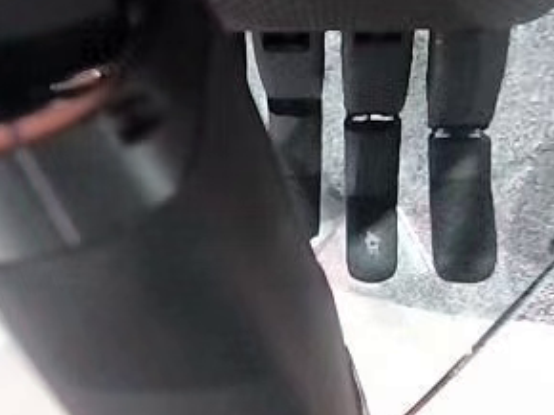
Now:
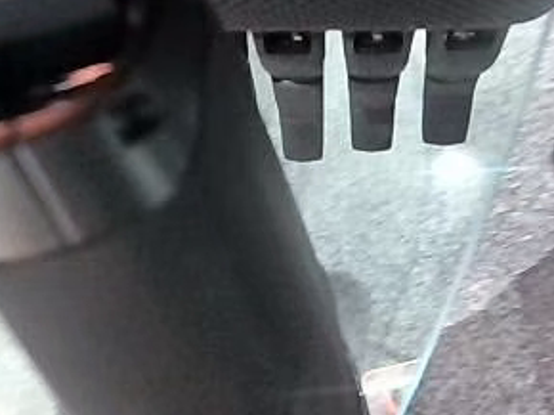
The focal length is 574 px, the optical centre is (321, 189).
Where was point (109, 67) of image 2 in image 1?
on the gripper
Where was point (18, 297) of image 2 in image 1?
on the gripper
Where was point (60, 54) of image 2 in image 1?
on the gripper
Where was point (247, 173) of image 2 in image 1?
on the gripper
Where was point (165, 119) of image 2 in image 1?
on the gripper
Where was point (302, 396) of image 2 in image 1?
on the gripper
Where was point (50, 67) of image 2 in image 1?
on the gripper
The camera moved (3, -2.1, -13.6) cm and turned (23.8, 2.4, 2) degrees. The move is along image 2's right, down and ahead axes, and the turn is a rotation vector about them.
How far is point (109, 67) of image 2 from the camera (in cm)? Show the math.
In image 1: it moves with the camera, so can't triangulate
Depth by eye ≈ 5.9 cm
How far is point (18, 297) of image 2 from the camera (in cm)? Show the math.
In image 1: it moves with the camera, so can't triangulate
Depth by eye ≈ 6.5 cm
